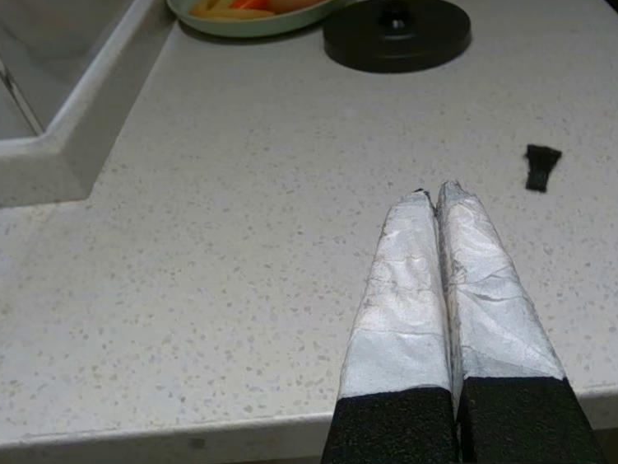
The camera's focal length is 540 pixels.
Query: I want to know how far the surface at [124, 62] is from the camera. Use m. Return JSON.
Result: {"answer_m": 0.468}
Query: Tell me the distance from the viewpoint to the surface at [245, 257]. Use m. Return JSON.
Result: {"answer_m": 0.320}
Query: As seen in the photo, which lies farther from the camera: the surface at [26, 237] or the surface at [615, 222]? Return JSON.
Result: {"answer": "surface at [26, 237]"}
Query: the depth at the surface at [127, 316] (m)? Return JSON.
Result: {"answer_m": 0.304}
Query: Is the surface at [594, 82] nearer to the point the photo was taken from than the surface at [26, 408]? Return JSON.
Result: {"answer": false}
